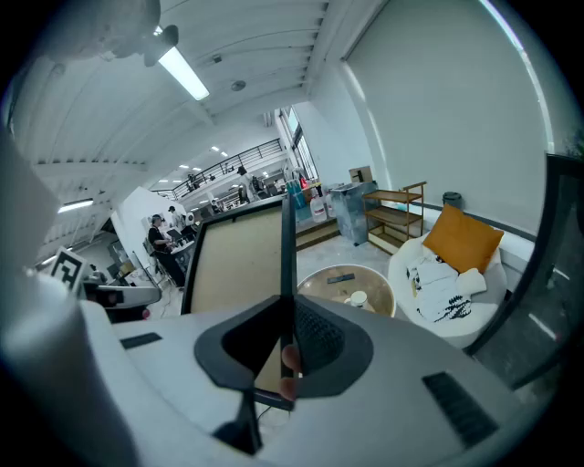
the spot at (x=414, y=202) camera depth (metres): 1.37
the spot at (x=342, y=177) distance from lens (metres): 2.52
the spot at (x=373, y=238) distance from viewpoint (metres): 1.61
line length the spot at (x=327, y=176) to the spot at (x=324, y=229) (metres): 1.59
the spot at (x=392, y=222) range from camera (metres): 1.20
